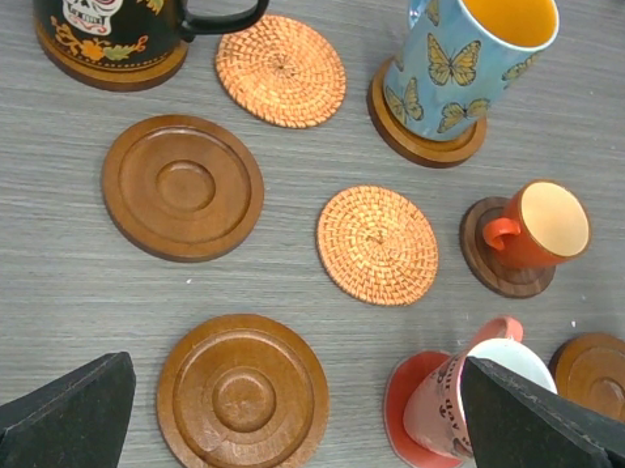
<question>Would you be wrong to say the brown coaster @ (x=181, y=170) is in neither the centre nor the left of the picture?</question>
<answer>yes</answer>
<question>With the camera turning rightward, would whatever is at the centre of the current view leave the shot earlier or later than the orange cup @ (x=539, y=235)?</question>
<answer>earlier</answer>
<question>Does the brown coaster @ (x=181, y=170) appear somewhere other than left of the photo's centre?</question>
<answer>no</answer>
